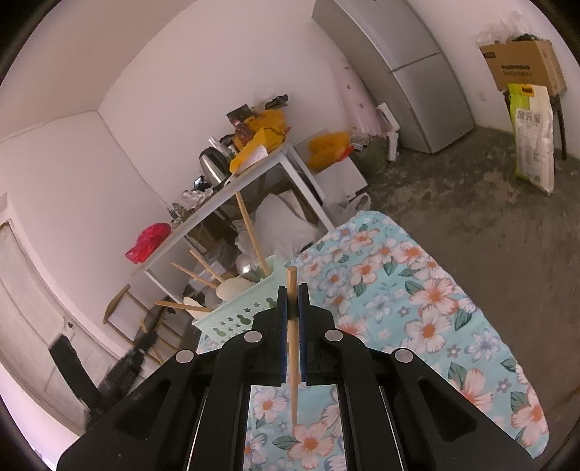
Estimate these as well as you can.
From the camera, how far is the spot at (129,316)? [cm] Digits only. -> 128.8
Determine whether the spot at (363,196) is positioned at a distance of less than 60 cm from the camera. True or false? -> False
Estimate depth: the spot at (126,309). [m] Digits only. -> 1.291
